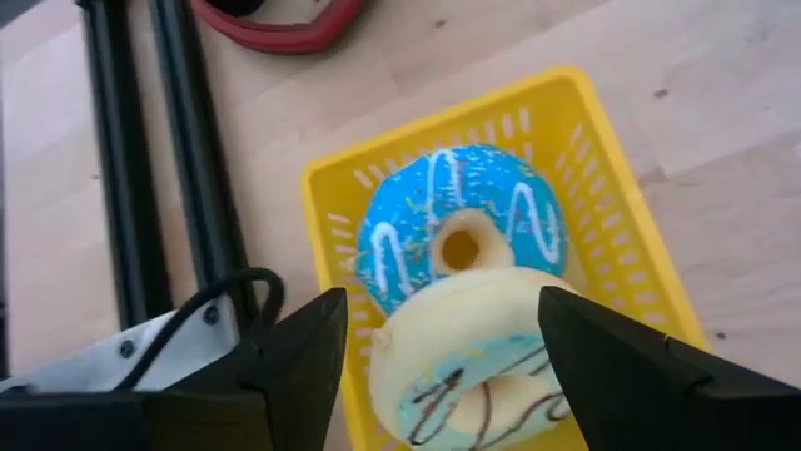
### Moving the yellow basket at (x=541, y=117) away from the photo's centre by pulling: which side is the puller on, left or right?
Right.

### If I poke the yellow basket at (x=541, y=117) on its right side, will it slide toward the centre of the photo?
Yes.

